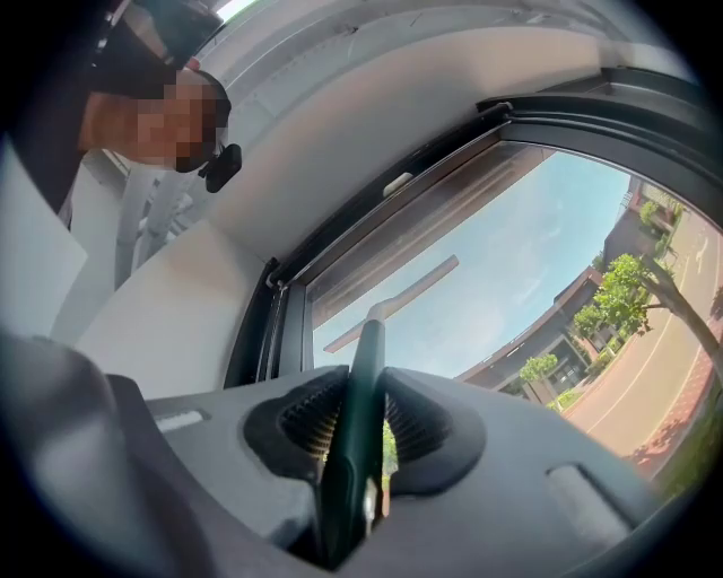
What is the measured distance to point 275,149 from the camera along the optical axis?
0.333m

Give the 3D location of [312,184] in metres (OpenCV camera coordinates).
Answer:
(-0.149, -0.280, 0.415)

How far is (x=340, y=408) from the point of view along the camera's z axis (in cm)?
9.3

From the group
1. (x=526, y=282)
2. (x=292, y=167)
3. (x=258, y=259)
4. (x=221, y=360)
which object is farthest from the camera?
(x=258, y=259)

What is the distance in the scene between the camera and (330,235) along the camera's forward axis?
14.83 inches

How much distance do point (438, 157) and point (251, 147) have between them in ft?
1.487

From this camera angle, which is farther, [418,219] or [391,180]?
[418,219]

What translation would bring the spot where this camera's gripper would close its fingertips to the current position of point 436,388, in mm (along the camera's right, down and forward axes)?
(41, -4, -34)

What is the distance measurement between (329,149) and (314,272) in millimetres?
337

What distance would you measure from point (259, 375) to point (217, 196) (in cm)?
48.5

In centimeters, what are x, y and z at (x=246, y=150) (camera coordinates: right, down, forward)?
(-30.6, -34.7, 31.3)

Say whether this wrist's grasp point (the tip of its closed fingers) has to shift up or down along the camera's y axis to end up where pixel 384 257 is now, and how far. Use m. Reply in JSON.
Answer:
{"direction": "up", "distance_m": 0.131}

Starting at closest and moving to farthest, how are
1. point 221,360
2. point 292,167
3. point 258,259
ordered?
point 221,360, point 292,167, point 258,259

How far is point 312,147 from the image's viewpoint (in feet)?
1.160

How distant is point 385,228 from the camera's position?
0.436 metres

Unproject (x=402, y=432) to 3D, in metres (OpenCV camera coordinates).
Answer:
(0.020, 0.084, 0.080)

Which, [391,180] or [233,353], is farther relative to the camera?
[391,180]

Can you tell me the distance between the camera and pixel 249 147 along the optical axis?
1.014ft

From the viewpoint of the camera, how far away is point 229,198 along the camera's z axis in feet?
1.224

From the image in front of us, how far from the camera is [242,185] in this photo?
36.5 cm

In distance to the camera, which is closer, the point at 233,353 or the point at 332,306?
the point at 233,353

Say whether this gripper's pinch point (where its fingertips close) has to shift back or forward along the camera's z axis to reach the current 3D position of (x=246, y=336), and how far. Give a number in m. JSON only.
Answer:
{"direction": "forward", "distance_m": 0.185}

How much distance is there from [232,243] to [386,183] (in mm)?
479

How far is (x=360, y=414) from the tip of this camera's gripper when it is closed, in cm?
3.0

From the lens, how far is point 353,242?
447 millimetres

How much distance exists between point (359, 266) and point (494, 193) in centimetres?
42.1

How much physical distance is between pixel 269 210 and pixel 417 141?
18.35 inches
